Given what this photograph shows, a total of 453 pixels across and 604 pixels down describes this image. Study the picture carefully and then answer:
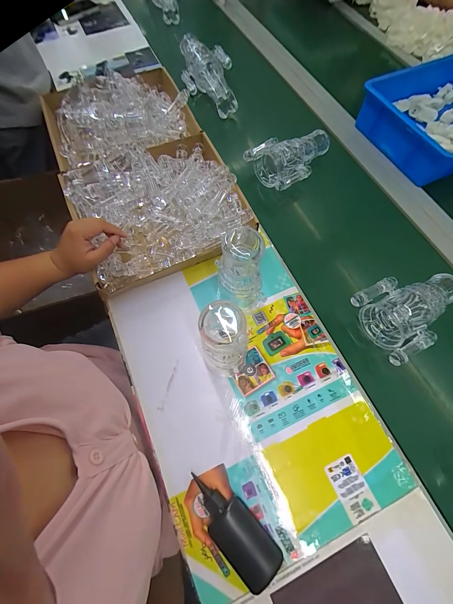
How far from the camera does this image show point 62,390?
0.929 feet

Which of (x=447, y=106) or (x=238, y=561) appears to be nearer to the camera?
(x=238, y=561)

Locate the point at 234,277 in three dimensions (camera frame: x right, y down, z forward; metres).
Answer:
(0.011, -0.034, 0.359)

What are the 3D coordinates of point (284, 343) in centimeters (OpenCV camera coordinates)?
(10.0, 7.1, 44.3)

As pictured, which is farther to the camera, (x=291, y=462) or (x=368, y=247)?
(x=368, y=247)

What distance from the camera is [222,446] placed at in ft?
1.269

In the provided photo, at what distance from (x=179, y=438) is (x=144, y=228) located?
38.6cm

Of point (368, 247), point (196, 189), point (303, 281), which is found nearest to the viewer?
point (196, 189)

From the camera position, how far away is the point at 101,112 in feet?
1.740

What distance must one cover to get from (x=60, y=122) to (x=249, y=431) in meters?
0.726

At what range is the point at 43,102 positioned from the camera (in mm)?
577

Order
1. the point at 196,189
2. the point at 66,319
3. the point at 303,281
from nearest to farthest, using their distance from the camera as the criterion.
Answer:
the point at 196,189 < the point at 66,319 < the point at 303,281

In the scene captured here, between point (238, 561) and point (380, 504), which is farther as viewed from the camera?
point (380, 504)

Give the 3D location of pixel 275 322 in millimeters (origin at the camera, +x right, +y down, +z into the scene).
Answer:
(86, 37, 457)

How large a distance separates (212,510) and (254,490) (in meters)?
0.064

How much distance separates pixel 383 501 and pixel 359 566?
8.4 centimetres

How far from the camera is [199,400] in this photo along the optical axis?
410 millimetres

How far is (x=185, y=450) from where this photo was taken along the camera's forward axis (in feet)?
1.264

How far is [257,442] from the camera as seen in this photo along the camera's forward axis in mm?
388

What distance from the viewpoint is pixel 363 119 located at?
65.1 centimetres

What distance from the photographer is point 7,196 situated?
0.775m

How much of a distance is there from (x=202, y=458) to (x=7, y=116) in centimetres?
86.6

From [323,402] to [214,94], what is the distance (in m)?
0.771
